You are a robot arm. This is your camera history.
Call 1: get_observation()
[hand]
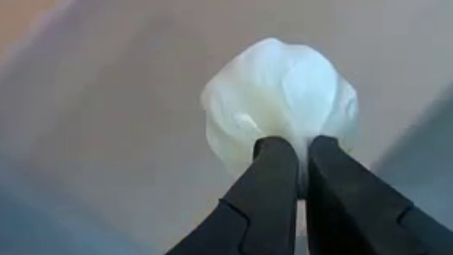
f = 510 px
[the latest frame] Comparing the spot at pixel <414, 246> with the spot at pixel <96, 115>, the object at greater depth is the spot at pixel <96, 115>.
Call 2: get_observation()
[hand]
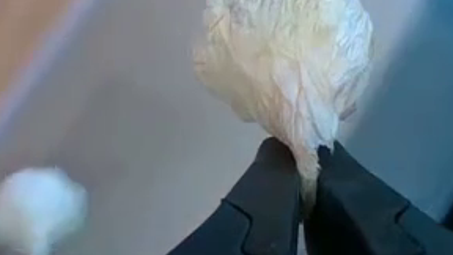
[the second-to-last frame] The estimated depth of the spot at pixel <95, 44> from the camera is 22cm.
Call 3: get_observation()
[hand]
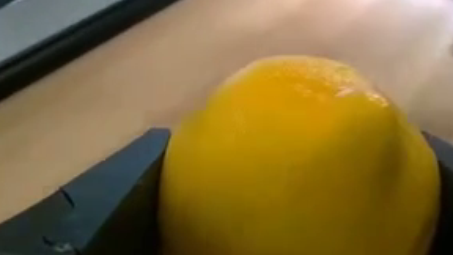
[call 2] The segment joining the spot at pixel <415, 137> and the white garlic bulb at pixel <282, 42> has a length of 25cm.
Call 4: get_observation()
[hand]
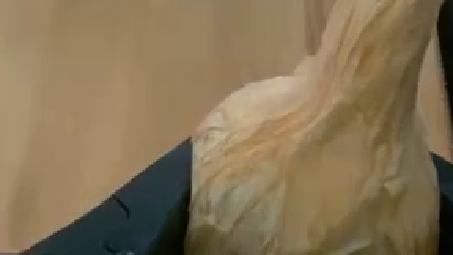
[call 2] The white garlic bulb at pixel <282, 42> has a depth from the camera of 10cm.
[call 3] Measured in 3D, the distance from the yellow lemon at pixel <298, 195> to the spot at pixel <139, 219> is 3cm.
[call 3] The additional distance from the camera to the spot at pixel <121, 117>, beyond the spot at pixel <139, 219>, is 31cm.
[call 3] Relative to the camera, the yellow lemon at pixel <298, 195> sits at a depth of 8cm.
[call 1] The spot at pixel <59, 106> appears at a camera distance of 23cm.
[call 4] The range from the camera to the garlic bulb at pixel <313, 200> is 7cm.
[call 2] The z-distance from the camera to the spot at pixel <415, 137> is 33cm.
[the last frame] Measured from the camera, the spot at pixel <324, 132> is 7cm away.
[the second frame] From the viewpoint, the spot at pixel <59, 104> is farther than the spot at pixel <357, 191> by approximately 15cm.
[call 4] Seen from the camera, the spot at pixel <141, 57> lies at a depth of 27cm.
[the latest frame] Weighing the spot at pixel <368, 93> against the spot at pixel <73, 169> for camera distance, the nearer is the spot at pixel <368, 93>.
